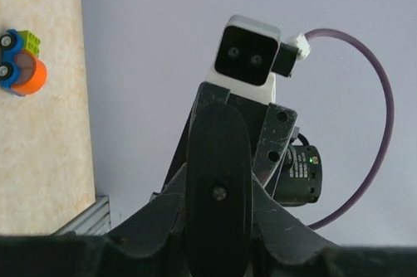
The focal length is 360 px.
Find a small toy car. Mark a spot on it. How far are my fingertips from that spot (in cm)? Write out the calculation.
Where the fingertips would meet: pixel (216, 174), depth ≈ 14.9 cm
Small toy car: pixel (19, 65), depth ≈ 53.9 cm
Ahead = object depth − fingertip depth = 53.9 − 14.9 = 39.0 cm
Right of the fingertips ≈ -29.7 cm
Down from the fingertips ≈ -11.3 cm
Straight-line distance = √(ahead² + right² + down²) = √(39.0² + (-29.7)² + (-11.3)²) = 50.3 cm
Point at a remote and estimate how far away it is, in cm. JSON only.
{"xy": [217, 194], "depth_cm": 8.7}
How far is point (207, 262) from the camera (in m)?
0.085
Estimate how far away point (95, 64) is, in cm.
91.9
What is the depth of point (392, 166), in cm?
90.3
